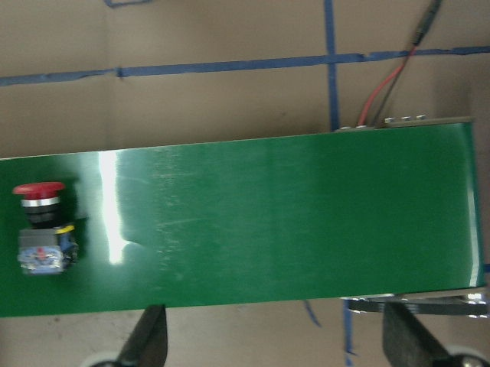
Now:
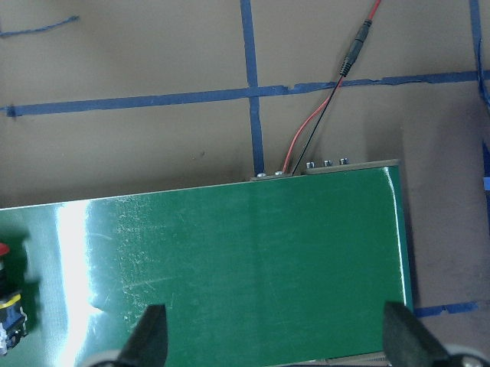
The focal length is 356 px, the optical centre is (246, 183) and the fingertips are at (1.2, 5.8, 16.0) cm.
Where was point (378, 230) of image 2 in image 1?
[449, 182]
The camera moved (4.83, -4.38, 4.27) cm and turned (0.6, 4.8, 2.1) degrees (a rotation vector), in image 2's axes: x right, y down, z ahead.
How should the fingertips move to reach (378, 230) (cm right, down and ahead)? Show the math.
Same point in image 1: (449, 182)
Lens distortion: small
With the camera's turn undone = (449, 182) rotated by (-0.6, -4.8, -2.1) degrees = (411, 179)
Parallax in y = 179 - 230 = -51 px
Pixels from centre = 179 - 183 = -4 px
Depth = (focal length * move down - pixels from centre * move ahead) / parallax = (356 * (-4.38) - (-4) * 4.27) / (-51) = (-1559.28 - (-17.08)) / (-51) = -1542.2 / (-51) = 30.2 cm
Right of the camera = (x - centre x) * depth / focal length = (378 - 246) * 30.2 / 356 = 11.2 cm
Down from the camera = (y - centre y) * depth / focal length = (230 - 183) * 30.2 / 356 = 4.0 cm
Offset = (right, down, depth) - fingertips = (11.2, 4.0, 30.2) - (1.2, 5.8, 16.0) = (10.0, -1.8, 14.2) cm
Would closing now pinch that exact spot? no
